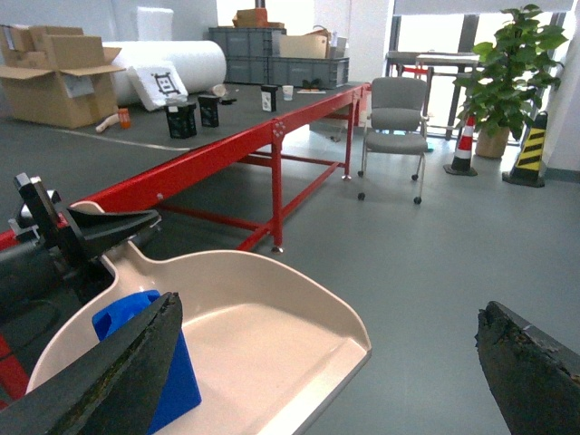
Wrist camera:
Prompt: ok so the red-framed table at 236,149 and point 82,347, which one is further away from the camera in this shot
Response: the red-framed table at 236,149

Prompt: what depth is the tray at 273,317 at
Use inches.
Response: about 13.0 inches

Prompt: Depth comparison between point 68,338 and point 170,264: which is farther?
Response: point 170,264

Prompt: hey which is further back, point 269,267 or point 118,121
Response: point 118,121

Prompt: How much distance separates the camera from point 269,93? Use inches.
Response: about 74.3 inches

